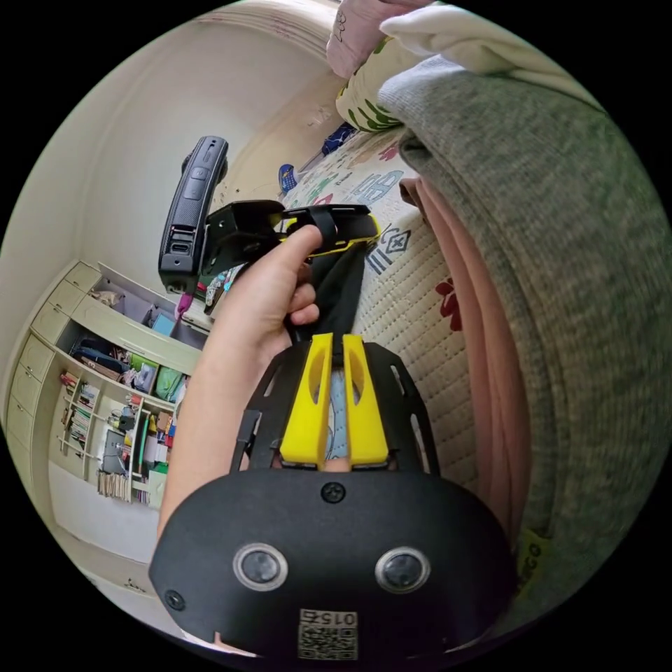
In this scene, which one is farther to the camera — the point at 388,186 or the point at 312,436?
the point at 388,186

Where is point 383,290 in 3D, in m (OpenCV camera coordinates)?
(0.049, -0.051, 0.200)

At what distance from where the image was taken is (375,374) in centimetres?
8.9

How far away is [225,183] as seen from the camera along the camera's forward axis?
4.900 ft

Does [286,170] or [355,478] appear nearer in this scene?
[355,478]

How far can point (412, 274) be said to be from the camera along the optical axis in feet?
0.59

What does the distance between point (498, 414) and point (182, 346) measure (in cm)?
337.4

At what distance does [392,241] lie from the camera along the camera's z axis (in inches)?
8.62

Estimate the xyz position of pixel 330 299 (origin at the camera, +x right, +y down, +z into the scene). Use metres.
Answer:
(-0.007, -0.047, 0.229)

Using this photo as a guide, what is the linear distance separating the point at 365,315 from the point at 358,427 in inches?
5.95

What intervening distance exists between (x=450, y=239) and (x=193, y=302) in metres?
2.81

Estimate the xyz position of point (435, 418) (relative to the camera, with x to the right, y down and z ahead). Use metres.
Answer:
(0.067, 0.054, 0.119)

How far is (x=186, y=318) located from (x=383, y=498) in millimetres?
2872

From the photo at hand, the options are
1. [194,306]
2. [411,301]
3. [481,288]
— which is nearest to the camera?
[481,288]

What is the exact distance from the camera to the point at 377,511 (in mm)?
38

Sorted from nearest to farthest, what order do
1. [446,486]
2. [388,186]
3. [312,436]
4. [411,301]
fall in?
[446,486]
[312,436]
[411,301]
[388,186]

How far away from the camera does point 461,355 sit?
12.2 centimetres

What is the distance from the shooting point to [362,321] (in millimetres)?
205

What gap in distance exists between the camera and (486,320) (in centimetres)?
8.2

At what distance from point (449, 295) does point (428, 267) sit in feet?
0.14

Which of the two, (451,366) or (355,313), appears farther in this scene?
(355,313)

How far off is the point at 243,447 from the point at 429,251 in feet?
0.70

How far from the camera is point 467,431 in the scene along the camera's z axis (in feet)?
0.33
